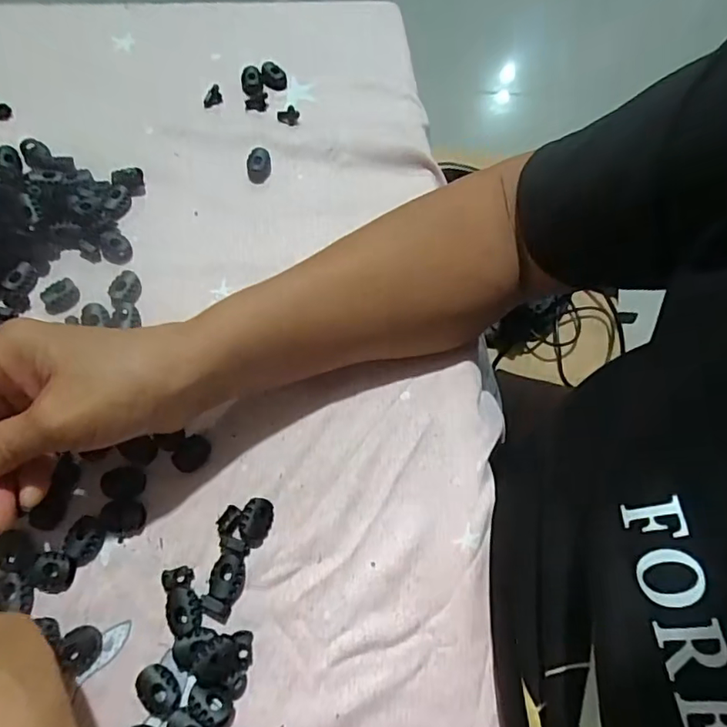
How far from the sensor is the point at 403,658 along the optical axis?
0.28 m

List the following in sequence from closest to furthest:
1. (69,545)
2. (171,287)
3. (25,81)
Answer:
(69,545)
(171,287)
(25,81)

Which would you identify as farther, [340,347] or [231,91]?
[231,91]

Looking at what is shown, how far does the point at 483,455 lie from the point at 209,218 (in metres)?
0.25

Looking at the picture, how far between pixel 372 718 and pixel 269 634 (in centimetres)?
6.3

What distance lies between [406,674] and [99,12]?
54.8cm

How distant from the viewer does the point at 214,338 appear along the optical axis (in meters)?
0.26

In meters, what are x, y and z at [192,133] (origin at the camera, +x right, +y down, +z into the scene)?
(-0.131, -0.176, 0.398)

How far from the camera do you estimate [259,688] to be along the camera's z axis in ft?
0.87

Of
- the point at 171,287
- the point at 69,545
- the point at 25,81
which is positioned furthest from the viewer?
the point at 25,81

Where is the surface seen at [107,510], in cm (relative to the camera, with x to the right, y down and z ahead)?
(-14.2, 8.1, 28.8)

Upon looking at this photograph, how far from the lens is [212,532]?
29.0cm

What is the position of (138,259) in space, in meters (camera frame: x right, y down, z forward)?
(-0.153, -0.071, 0.352)

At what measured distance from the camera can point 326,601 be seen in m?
0.28

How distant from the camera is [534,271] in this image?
32.4 centimetres

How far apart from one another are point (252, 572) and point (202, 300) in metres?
0.17

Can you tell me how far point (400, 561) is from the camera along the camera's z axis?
29.4cm

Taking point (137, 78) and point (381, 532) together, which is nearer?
point (381, 532)

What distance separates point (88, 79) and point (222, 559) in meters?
0.39

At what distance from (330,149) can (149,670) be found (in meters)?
0.35

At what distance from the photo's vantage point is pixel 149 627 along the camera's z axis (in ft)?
0.88

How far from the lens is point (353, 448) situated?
31.7cm

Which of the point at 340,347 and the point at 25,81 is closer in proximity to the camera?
the point at 340,347
